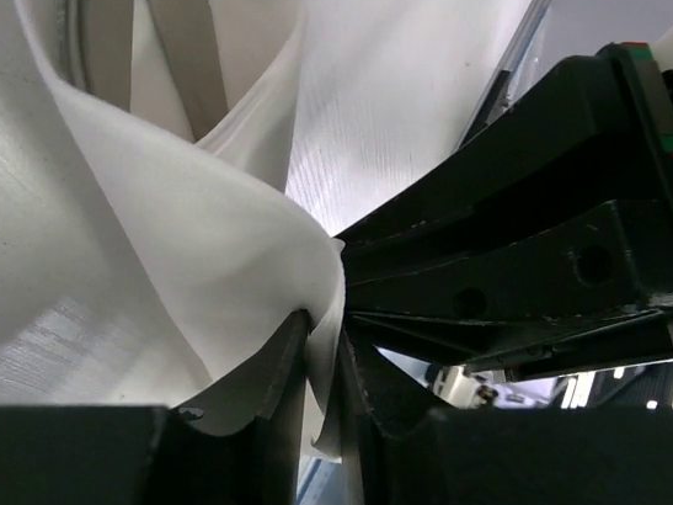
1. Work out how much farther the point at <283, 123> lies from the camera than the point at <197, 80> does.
1.0 inches
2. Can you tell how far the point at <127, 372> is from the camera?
5.5 inches
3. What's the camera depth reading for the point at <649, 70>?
4.5 inches
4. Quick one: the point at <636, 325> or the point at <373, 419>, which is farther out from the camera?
the point at <636, 325>
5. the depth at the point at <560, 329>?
4.9 inches
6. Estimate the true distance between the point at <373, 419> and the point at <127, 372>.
3.9 inches
